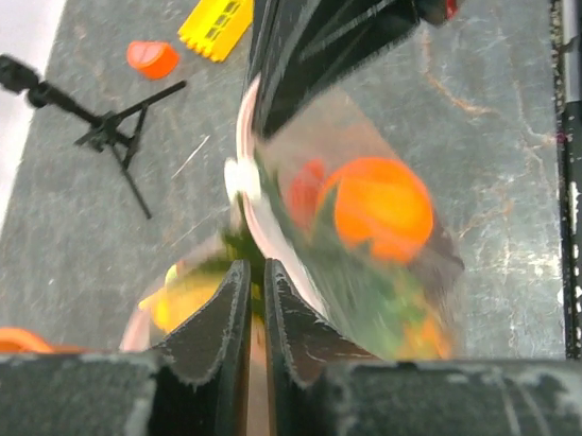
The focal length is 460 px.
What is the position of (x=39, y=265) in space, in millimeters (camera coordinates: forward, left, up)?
(600, 341, -65)

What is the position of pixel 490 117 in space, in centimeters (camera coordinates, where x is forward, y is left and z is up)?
(45.1, -19.0, 9.7)

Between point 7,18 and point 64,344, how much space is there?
50.9cm

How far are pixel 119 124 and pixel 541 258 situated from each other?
51.0 centimetres

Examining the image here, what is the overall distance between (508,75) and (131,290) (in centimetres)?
46.8

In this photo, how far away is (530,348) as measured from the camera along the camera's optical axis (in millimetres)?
388

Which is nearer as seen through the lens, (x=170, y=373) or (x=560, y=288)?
(x=170, y=373)

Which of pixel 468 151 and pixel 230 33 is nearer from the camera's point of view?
pixel 468 151

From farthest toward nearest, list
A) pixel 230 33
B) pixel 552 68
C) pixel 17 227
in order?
pixel 17 227 → pixel 230 33 → pixel 552 68

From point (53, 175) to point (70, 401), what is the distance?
2.274 feet

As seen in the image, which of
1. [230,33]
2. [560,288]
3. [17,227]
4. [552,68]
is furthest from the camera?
[17,227]

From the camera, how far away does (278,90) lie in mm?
177

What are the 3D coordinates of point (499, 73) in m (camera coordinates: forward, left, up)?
(0.459, -0.204, 0.142)

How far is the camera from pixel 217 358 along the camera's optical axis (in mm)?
72

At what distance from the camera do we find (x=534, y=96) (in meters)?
0.442

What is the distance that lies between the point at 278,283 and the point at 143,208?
476mm

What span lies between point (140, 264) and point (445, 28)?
43.3cm

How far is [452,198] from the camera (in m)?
0.441

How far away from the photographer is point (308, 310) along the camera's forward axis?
0.324ft

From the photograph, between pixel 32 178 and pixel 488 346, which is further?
pixel 32 178

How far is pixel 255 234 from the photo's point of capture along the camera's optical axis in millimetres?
168

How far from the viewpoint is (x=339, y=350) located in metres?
0.078

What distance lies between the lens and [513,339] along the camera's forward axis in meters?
0.393
